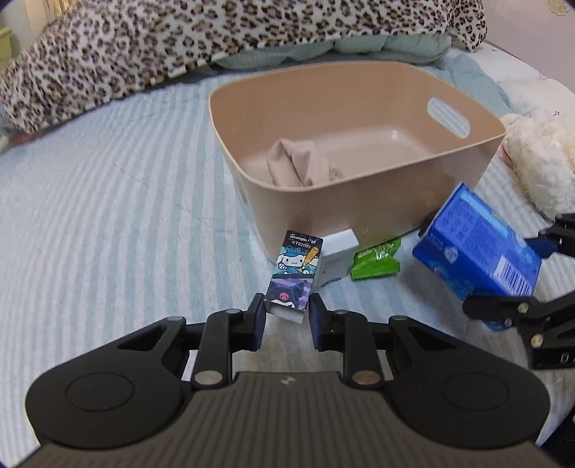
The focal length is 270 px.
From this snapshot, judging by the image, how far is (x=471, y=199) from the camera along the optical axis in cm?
16.2

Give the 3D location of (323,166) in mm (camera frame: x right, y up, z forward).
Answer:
(31, 59, 229)

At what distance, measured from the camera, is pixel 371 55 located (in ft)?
2.001

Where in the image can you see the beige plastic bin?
(359, 202)

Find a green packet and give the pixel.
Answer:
(376, 257)

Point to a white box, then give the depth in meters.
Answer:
(338, 256), 0.195 meters

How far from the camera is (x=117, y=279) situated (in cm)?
23.0

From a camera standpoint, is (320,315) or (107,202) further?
(107,202)

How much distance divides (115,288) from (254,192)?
18.2cm

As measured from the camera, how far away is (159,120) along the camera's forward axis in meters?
0.413

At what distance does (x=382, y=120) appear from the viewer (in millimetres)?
371

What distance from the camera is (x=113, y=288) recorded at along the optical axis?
0.735 ft

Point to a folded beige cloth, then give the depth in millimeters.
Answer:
(298, 162), 236 millimeters

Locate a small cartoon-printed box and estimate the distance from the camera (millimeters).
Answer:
[294,275], 148 millimeters

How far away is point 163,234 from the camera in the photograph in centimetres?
26.3

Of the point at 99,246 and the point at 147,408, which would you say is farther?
the point at 99,246

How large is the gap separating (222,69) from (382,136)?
425 mm

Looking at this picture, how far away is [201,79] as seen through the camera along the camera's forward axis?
0.509 m

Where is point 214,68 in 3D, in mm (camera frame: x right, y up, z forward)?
(-179, 399, 542)

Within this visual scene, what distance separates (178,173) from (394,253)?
27.4cm

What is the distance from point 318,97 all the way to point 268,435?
1.156 ft

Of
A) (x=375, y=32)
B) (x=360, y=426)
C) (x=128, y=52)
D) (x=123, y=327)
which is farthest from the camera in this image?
(x=375, y=32)
